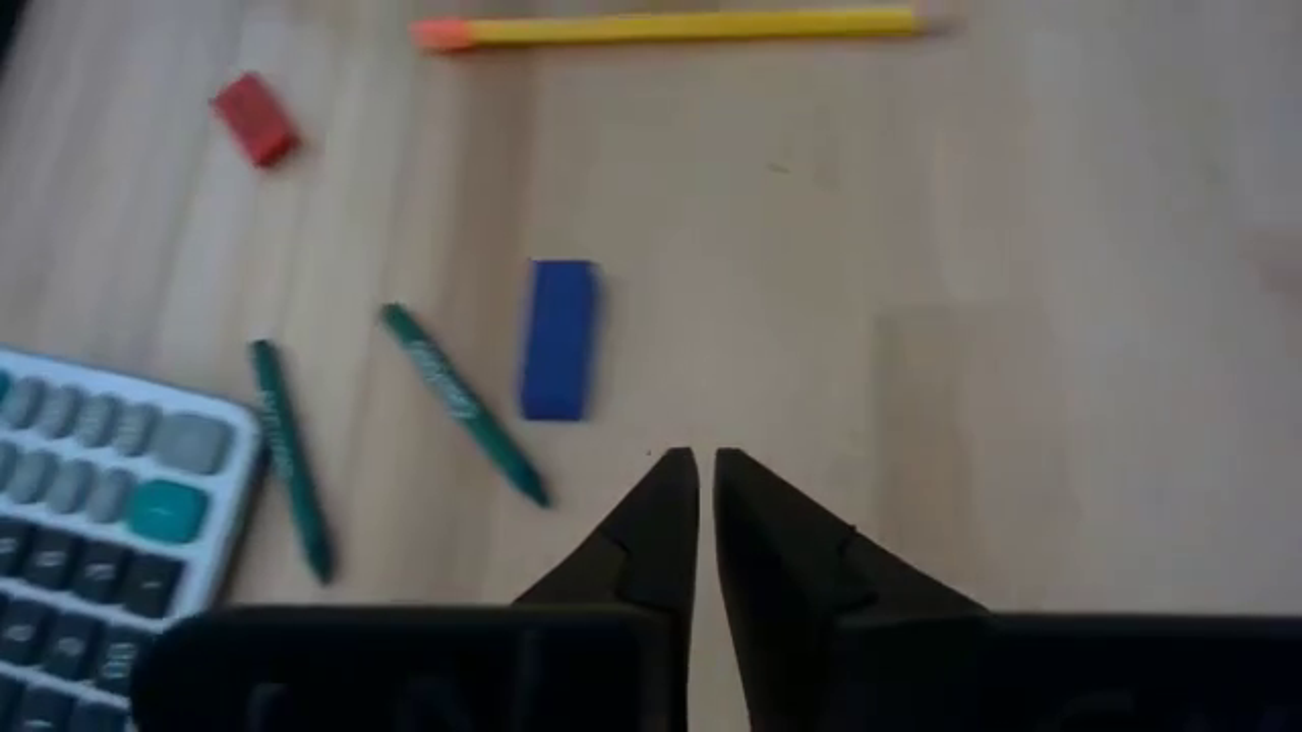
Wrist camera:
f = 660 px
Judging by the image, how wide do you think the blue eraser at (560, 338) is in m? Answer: Approx. 0.022 m.
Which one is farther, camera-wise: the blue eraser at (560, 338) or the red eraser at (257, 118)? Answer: The red eraser.
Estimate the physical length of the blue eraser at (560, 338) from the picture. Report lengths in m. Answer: Approx. 0.050 m.
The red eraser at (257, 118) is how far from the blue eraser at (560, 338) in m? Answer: Approx. 0.164 m.
